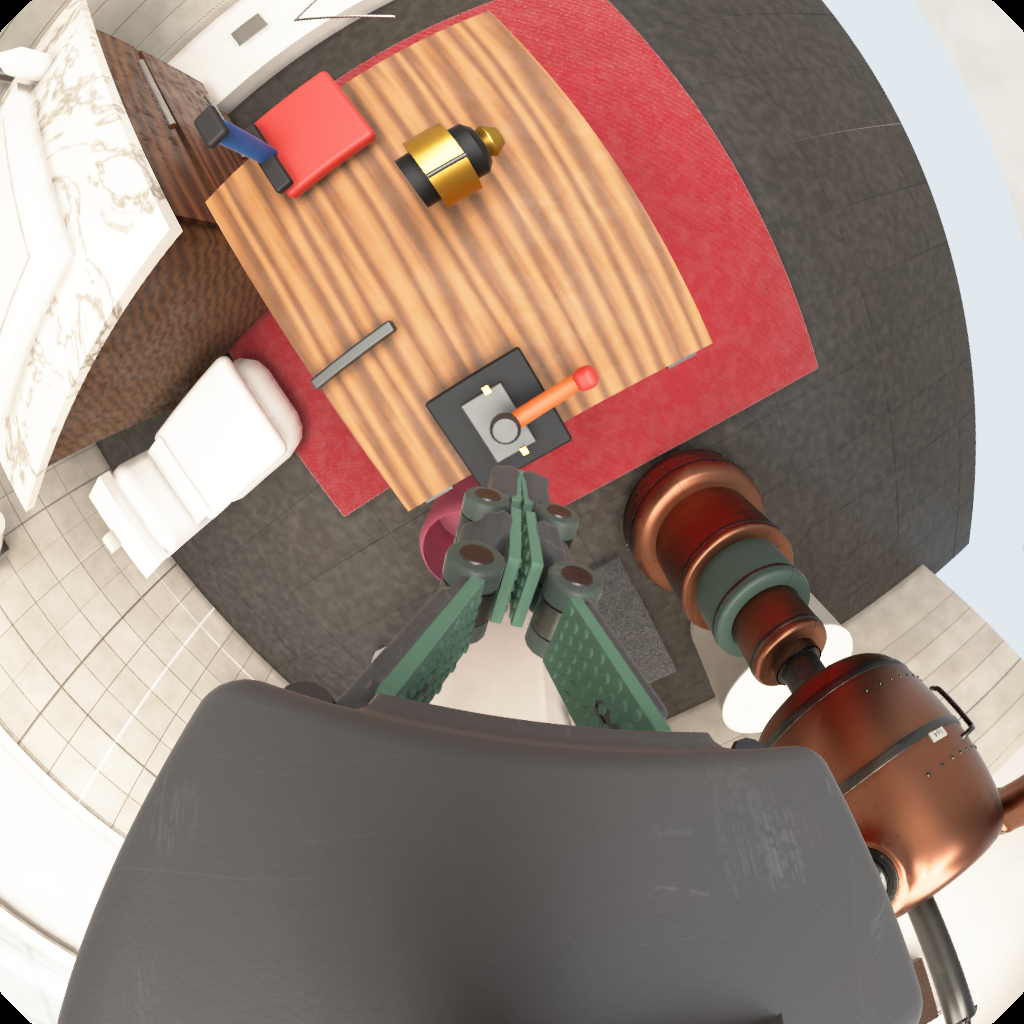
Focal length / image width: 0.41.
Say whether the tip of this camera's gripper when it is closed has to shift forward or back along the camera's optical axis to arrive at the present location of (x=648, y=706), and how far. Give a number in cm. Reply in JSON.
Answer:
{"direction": "back", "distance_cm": 9.5}

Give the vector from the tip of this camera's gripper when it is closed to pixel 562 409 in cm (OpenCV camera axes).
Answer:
(6.6, -13.7, 38.0)

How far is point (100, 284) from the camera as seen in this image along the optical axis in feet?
1.342

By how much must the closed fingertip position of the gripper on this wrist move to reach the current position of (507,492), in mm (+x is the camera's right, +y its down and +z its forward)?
(-3, -7, -17)

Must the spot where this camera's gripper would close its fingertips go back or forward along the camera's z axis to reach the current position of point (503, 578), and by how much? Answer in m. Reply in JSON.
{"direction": "back", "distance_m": 0.053}

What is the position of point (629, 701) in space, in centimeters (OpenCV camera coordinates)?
(2.4, 3.9, 7.9)

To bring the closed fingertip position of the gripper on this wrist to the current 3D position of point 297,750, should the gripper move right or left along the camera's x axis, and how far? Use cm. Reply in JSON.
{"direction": "left", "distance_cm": 2.3}

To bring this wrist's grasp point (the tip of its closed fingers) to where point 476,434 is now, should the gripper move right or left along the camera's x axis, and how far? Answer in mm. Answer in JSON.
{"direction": "left", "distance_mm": 46}

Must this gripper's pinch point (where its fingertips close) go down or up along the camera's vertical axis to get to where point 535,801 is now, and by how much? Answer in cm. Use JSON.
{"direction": "down", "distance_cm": 3.0}

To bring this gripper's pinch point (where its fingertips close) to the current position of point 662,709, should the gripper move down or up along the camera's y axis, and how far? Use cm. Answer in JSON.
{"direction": "down", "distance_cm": 4.0}

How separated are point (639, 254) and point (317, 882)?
594 millimetres

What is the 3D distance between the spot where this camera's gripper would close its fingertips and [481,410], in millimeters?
364

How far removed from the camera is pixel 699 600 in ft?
3.510

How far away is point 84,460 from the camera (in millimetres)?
1256

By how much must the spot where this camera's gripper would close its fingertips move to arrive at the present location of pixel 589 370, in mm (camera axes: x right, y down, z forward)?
(88, -162, 289)

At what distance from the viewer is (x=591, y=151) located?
0.396 meters

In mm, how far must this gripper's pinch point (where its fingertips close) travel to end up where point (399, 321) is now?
436

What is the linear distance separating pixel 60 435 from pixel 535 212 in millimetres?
1232

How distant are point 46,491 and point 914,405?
3870 millimetres

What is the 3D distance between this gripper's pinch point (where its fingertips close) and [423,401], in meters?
0.420
